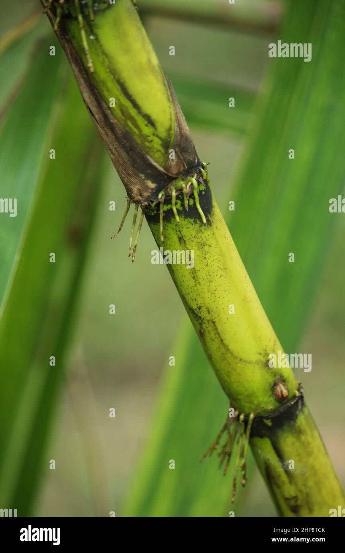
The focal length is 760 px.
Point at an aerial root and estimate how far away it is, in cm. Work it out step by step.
Location: (228, 445)
Endpoints: (232, 501), (236, 411)
Apparent size = sqrt((236 - 232)**2 + (501 - 411)**2) = 90 px
Actual size ~ 4.0 cm
Distance = focal length * actual size / apparent size = 760 * 4.0 / 90 = 33.8 cm
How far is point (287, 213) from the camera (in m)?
0.470
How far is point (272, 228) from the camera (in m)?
0.475
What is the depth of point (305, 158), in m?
0.466
